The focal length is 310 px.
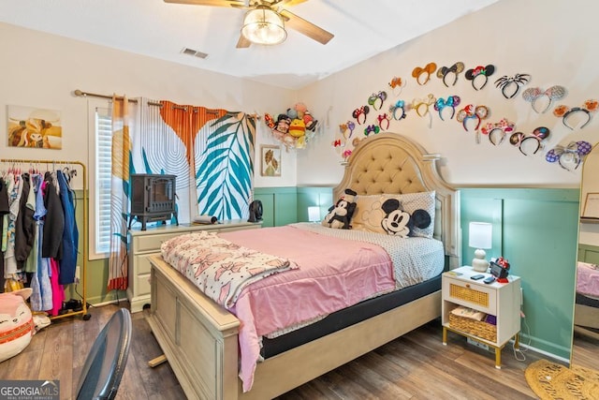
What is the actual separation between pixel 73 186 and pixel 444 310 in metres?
3.58

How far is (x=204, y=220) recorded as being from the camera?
11.5 ft

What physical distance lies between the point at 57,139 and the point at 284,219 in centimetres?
279

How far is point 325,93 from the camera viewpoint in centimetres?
421

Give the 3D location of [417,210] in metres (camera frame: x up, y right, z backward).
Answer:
(-0.09, 1.03, -2.70)

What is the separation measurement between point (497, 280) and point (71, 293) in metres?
3.82

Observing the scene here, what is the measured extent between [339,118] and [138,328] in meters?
3.16

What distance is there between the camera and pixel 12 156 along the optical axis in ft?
9.27

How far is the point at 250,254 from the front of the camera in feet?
6.03

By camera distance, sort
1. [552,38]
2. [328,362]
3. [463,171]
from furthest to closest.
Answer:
[463,171], [552,38], [328,362]

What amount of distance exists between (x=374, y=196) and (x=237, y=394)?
222 cm

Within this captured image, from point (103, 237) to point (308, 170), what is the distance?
266 centimetres

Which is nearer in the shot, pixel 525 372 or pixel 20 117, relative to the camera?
pixel 525 372

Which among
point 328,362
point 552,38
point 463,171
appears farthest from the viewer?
point 463,171

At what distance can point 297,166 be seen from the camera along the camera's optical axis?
475cm

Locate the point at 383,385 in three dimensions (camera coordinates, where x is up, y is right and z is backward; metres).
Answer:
(-1.14, 0.52, -1.92)

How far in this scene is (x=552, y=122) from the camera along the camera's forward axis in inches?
88.3

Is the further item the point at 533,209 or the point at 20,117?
the point at 20,117

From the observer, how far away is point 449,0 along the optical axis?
2.46 meters

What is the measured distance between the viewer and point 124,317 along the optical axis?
0.87 meters

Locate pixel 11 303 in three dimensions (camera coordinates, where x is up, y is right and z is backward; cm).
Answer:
(-77, -213, -231)

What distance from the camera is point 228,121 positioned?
3967mm

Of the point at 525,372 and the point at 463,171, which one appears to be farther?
the point at 463,171
